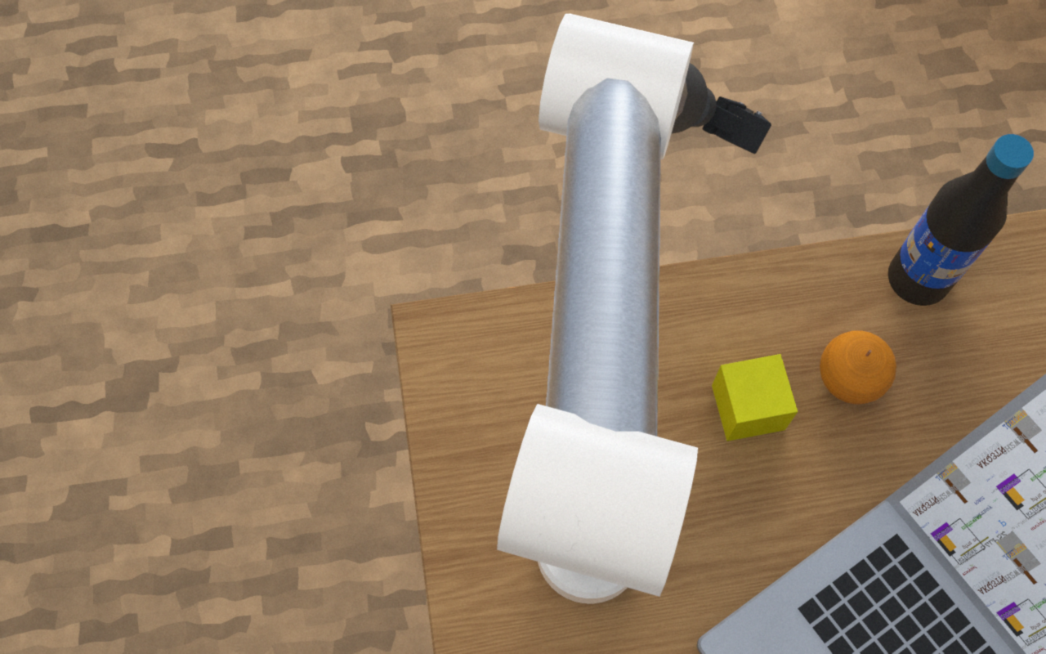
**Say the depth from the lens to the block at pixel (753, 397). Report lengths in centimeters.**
Around 99.7 centimetres.

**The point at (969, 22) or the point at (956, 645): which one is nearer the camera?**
Pretty sure it's the point at (956, 645).

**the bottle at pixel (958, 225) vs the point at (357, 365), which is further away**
the point at (357, 365)

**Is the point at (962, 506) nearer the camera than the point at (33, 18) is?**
yes

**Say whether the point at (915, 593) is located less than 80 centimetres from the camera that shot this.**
no

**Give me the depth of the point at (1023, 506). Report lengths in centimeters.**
I'd estimate 91.5 centimetres.

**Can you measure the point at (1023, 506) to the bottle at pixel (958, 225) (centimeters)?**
approx 23.3 centimetres

